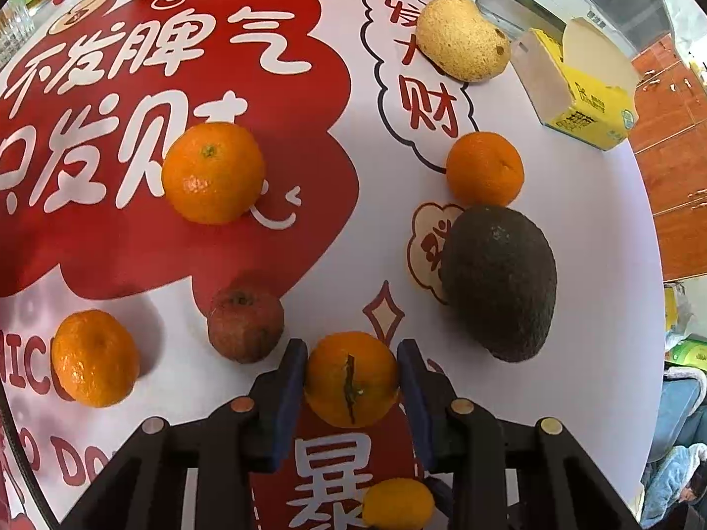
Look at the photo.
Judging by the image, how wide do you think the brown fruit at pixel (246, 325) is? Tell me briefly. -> It's about 1.1 in across.
